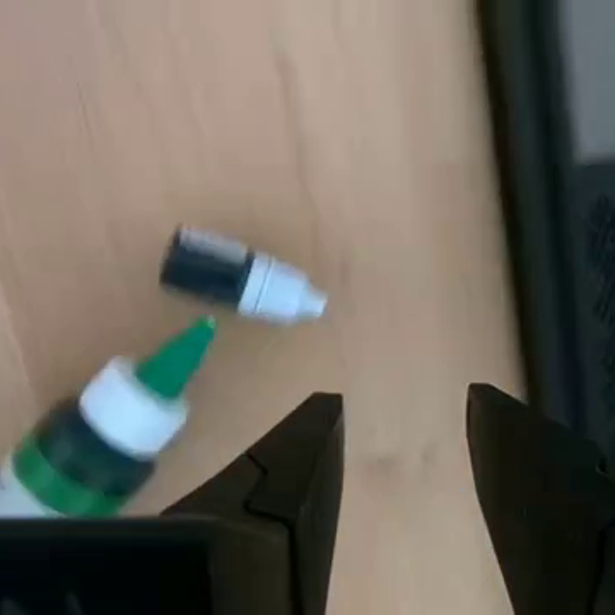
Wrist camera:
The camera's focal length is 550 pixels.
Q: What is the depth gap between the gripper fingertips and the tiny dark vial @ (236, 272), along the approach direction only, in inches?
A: 1.8 in from the fingertips.
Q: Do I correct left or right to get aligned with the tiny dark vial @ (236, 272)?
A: My answer: left.
